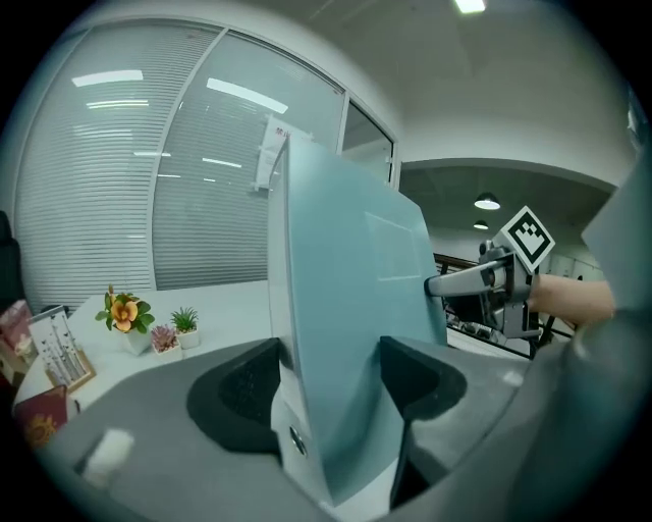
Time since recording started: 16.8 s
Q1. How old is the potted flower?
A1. Can't tell from the photo

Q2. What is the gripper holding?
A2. A pale blue and white box-like object

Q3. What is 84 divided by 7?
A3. 84 divided by 7 is 12.

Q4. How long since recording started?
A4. It has been 16.8 s since recording started.

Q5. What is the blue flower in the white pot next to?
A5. The flower in the white pot is orange, not blue, and it's next to two smaller potted plants.

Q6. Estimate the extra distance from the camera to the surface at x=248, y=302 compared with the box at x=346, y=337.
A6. approx. 17.0 inches

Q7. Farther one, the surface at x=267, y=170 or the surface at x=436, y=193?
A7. the surface at x=436, y=193

